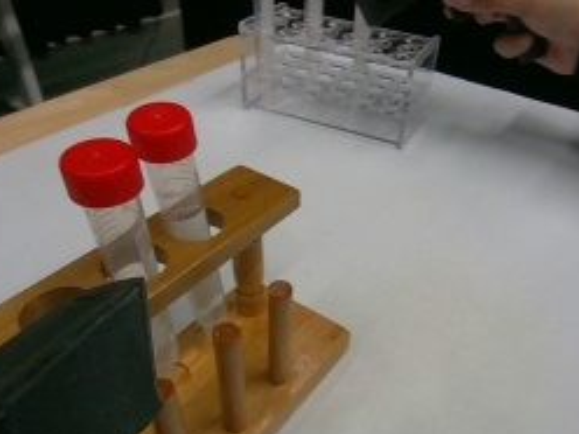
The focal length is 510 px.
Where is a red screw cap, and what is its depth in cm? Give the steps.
Pixel: (99, 162)
Endpoints: (65, 185), (136, 161)
Size in the image = sqrt((136 - 65)^2 + (185 - 161)^2) = 75 px
Real size: about 2.0 cm
Distance from the camera = focal length * real size / size in the image = 510 * 2.0 / 75 = 13.6 cm
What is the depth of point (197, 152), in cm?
40.3
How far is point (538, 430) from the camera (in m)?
0.240
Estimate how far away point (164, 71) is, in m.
0.564
